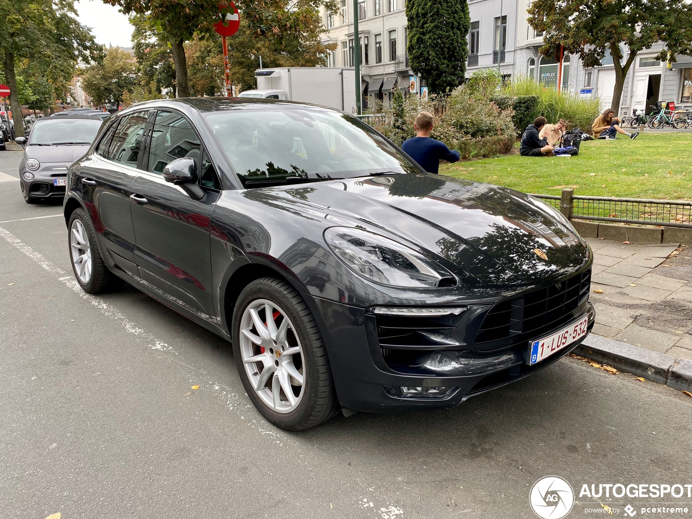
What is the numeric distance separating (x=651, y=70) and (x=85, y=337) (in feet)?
121

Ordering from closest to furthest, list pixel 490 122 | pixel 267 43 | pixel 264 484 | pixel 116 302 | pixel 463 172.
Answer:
pixel 264 484, pixel 116 302, pixel 463 172, pixel 490 122, pixel 267 43

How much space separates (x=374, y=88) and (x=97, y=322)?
47.4 meters

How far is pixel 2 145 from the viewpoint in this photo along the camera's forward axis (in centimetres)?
2842

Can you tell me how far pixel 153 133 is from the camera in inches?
161

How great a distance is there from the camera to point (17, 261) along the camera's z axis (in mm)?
6534

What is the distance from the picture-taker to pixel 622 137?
672 inches

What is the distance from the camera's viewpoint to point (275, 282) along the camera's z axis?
8.99 feet

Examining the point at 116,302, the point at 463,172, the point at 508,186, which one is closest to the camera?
the point at 116,302

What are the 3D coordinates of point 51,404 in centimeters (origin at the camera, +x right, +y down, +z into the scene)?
(-174, 86, 323)

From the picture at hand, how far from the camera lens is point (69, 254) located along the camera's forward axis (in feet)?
21.2

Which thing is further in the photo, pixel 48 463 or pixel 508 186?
pixel 508 186

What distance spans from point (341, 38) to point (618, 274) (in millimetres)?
50584

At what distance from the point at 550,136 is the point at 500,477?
12.3 metres

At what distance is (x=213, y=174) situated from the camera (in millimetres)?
3341

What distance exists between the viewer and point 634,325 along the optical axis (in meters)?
4.06

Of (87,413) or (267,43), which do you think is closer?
(87,413)

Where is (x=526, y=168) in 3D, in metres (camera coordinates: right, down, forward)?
(3.61, -1.82, 10.92)

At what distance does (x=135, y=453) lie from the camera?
2.74 meters

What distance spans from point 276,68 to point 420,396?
18.6 m

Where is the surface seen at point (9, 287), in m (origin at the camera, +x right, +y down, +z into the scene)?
(-3.39, 0.28, 5.50)

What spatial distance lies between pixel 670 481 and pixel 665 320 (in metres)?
1.97

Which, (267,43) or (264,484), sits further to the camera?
(267,43)
